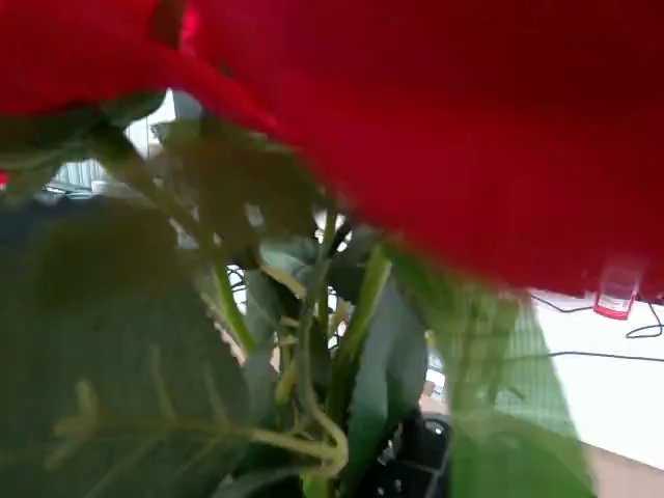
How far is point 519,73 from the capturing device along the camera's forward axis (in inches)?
2.89

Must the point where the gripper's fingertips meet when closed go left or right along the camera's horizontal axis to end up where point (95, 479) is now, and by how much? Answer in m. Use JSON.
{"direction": "left", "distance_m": 0.031}

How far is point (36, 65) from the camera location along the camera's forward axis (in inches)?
2.86

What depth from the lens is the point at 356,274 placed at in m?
0.102

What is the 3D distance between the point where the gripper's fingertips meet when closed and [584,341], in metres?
0.777

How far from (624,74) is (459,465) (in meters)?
0.085

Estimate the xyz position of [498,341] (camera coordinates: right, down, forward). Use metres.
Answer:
(0.041, 0.022, 0.099)

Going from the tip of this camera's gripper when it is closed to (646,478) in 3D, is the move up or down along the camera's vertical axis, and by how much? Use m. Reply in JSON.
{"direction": "down", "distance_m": 0.193}

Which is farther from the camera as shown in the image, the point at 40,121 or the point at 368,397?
the point at 368,397

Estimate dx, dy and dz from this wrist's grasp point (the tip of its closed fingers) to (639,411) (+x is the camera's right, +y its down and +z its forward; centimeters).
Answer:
(43.5, 16.8, 40.1)

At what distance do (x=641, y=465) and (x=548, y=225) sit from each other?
0.536m

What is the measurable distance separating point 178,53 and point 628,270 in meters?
0.104

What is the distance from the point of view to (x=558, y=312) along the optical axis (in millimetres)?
890

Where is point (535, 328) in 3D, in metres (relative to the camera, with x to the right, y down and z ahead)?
(0.051, 0.019, 0.101)

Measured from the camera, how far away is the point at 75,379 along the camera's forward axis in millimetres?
64

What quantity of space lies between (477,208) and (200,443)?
0.074m

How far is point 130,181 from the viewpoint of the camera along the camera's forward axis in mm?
81

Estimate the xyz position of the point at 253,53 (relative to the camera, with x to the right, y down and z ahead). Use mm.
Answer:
(-17, -42, 83)

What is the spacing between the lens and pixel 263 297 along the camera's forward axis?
10.3cm

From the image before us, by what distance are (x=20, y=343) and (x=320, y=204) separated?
2.50 inches

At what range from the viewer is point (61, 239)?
6.7 cm

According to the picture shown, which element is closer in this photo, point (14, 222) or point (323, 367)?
point (14, 222)

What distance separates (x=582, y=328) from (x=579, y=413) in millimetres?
334

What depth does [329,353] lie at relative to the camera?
0.102 m
